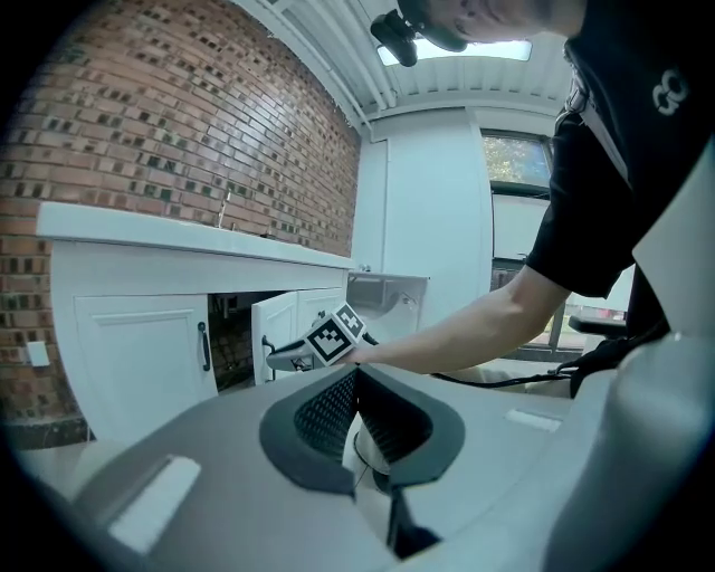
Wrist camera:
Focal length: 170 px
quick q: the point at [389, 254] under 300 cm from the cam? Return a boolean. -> True
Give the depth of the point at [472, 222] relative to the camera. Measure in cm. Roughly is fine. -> 137 cm.
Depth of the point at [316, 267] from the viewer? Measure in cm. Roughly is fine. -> 67 cm.
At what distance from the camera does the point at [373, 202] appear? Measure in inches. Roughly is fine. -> 69 in.
